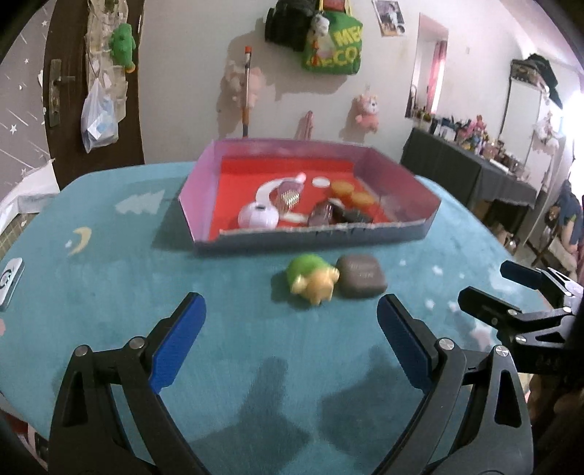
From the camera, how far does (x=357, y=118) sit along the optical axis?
3.873 ft

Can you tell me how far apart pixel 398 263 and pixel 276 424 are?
21.6cm

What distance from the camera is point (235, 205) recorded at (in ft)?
1.02

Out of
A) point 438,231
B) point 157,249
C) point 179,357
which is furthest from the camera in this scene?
point 438,231

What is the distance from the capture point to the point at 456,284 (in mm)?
221

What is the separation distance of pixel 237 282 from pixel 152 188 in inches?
10.54

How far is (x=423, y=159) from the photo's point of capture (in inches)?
49.12

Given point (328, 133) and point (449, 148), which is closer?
point (449, 148)

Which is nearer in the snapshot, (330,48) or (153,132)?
(330,48)

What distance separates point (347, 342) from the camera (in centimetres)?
16.6

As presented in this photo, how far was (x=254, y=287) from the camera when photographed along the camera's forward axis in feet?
0.67

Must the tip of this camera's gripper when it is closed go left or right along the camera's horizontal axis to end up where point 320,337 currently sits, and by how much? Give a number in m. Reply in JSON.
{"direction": "right", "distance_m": 0.025}

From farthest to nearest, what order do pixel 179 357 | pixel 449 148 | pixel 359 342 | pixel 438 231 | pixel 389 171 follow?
pixel 449 148, pixel 389 171, pixel 438 231, pixel 359 342, pixel 179 357

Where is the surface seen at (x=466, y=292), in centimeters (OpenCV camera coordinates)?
(12.3, 4.1, 11.8)

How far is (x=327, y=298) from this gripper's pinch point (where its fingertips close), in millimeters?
69

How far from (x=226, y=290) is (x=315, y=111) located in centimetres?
130.4

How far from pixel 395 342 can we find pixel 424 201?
267 millimetres

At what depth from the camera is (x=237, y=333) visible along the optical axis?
166 mm

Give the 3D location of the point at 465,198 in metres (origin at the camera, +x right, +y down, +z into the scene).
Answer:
(0.945, -0.186, 0.930)

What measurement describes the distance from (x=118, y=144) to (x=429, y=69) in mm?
2022

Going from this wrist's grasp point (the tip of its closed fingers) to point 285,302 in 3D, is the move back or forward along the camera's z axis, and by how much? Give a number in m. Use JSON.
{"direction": "forward", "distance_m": 0.065}

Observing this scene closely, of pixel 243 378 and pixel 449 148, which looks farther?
pixel 449 148

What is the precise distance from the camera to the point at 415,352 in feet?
0.22

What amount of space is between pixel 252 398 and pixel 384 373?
0.337 feet

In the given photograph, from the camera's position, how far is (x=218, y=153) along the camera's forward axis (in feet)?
1.22

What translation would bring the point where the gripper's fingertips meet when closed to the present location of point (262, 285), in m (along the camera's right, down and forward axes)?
(-0.026, 0.015, 0.078)

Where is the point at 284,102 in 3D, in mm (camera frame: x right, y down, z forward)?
(-32, -760, 1158)
